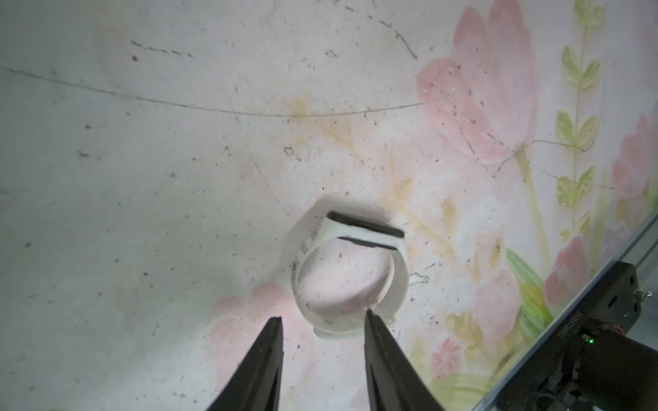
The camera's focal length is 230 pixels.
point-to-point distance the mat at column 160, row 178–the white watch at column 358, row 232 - 3.6 inches
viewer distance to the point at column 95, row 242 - 3.7 inches
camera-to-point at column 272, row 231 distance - 4.6 inches
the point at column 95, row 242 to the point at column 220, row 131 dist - 2.6 inches
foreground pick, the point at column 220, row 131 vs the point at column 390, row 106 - the point at column 220, row 131
